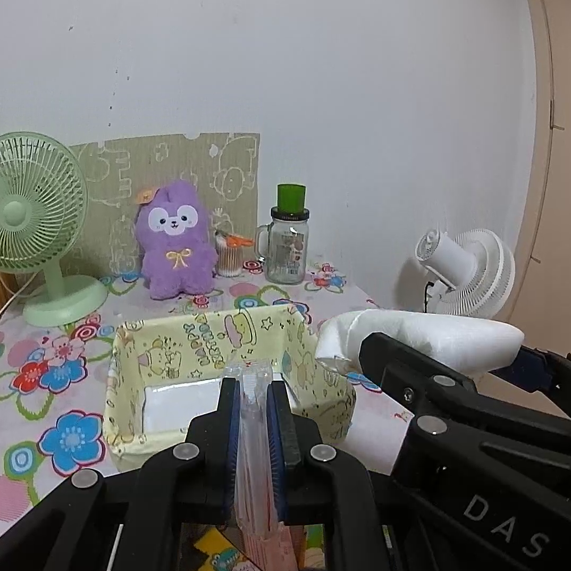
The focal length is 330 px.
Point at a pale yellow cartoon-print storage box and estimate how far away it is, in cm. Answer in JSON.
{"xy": [159, 353], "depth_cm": 34.5}
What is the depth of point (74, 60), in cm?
43.0
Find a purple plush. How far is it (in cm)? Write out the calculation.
Location: (179, 259)
Edges: (141, 245), (207, 234)
Apparent span = √((207 − 141)² + (245 − 234)²) = 67 px
True span ≈ 12.4 cm
Distance from the camera = focal length × true span ÷ apparent span = 330 × 12.4 ÷ 67 = 61.1 cm
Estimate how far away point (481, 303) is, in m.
0.64
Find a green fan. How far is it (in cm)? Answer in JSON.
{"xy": [20, 211], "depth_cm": 35.1}
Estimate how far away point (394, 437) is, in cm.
31.2
